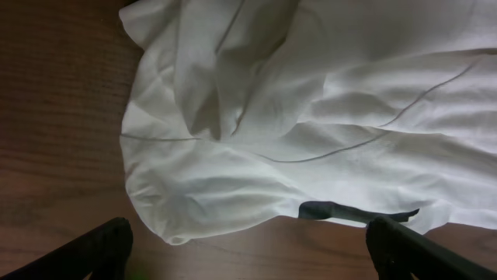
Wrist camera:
Is 2 cm more than the distance from the fingertips to the white garment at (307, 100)? Answer in JSON.
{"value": false}
